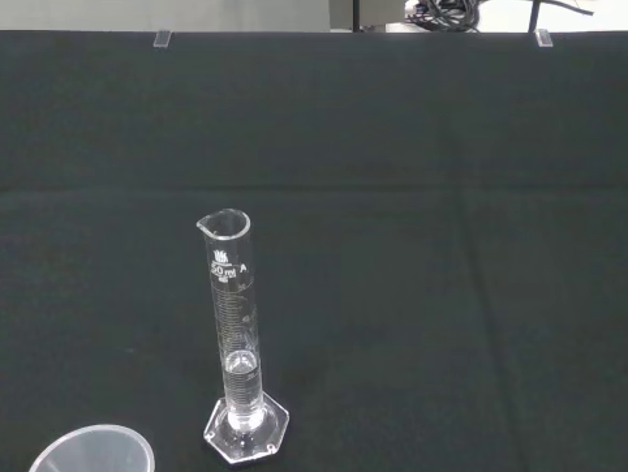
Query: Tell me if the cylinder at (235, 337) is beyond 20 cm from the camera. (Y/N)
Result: Y
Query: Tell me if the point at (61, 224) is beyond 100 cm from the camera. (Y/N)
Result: N
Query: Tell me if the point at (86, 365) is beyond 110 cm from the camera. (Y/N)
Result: N
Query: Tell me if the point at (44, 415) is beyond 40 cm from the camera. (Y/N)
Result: Y
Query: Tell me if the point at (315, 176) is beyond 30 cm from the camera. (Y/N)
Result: Y
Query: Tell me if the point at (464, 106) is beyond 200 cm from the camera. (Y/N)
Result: N
